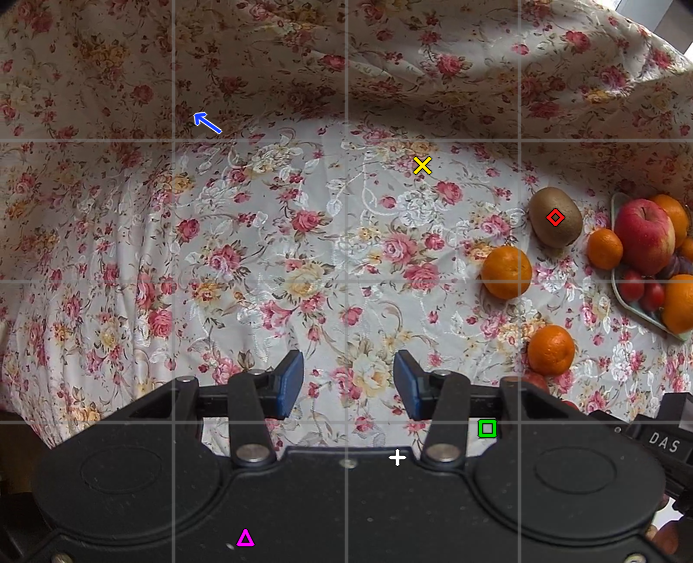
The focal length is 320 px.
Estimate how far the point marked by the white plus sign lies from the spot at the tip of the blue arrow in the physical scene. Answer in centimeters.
39.1
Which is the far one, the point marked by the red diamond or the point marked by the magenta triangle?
point marked by the red diamond
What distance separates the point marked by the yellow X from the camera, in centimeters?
29.2
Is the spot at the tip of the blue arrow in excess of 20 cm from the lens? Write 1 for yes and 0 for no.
1
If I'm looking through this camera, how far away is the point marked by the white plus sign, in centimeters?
5.9
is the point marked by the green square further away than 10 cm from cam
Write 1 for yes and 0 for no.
1
